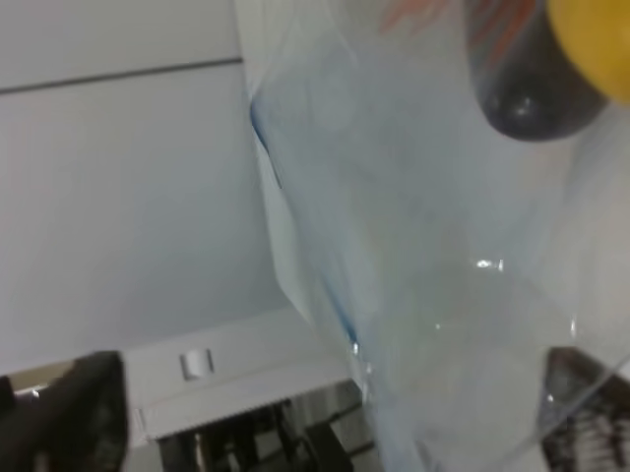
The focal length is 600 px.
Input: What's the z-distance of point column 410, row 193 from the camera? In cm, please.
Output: It's roughly 36.4 cm from the lens.
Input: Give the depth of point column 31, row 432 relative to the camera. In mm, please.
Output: Its depth is about 90 mm.
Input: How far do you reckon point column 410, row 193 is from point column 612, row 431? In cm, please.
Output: ~27.1 cm
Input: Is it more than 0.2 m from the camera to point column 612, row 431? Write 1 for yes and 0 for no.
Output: 0
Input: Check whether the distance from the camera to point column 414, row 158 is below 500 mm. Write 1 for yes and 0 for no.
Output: 1
